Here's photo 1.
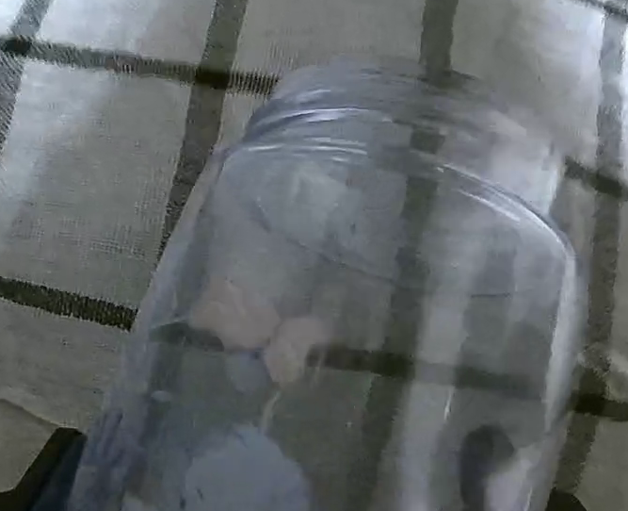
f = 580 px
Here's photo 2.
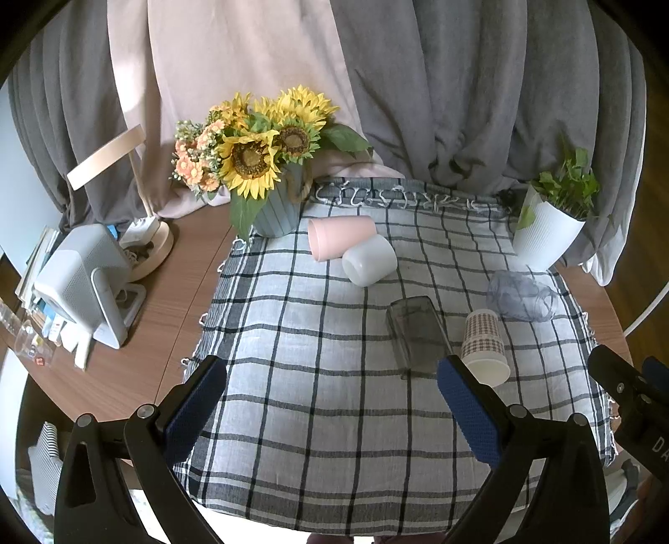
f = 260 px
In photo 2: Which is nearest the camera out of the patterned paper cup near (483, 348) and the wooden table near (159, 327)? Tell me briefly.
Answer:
Looks like the patterned paper cup.
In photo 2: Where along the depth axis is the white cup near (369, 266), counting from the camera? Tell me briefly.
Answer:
Somewhere near 14.6 inches.
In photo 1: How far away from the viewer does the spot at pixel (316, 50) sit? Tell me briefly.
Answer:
5.5 inches or so.
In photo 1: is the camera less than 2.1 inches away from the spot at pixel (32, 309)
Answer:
no
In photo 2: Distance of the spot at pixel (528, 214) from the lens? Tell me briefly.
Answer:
That's 13.6 inches.
